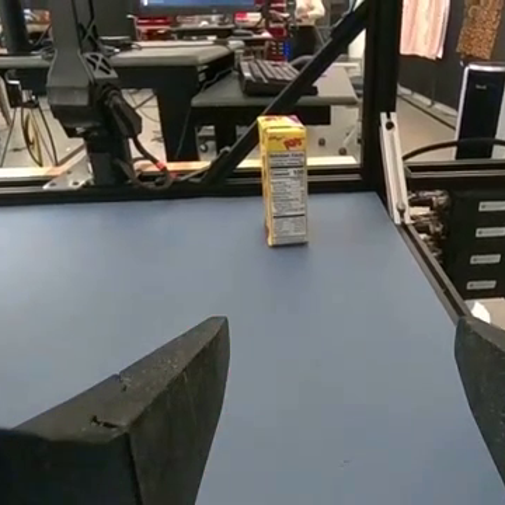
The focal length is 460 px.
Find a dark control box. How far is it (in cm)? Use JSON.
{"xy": [484, 216], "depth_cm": 63.4}
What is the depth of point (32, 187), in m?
0.601
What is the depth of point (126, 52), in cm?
102.6
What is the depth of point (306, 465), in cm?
25.2
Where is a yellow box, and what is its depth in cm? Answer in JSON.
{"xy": [281, 131], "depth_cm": 42.3}
